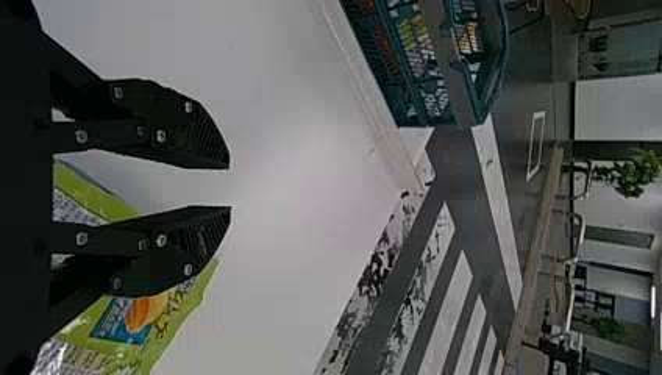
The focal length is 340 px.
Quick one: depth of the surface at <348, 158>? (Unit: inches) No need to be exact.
21 in

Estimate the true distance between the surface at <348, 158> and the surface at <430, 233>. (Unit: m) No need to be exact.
2.27 m

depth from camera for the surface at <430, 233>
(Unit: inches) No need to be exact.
104 in

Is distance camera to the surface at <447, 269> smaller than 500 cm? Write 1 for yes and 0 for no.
1

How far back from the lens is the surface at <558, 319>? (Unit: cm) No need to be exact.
854 cm

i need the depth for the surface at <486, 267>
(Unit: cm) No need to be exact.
399 cm

